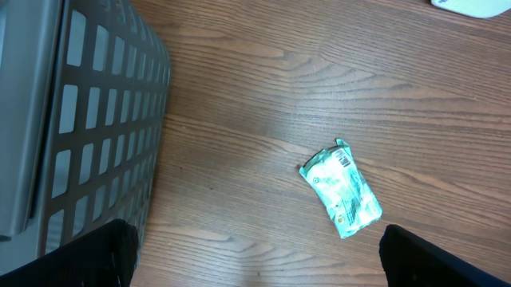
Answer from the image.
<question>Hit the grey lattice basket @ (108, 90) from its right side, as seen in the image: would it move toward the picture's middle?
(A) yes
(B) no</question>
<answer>B</answer>
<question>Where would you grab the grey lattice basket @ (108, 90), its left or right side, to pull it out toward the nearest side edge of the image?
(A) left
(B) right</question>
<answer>A</answer>
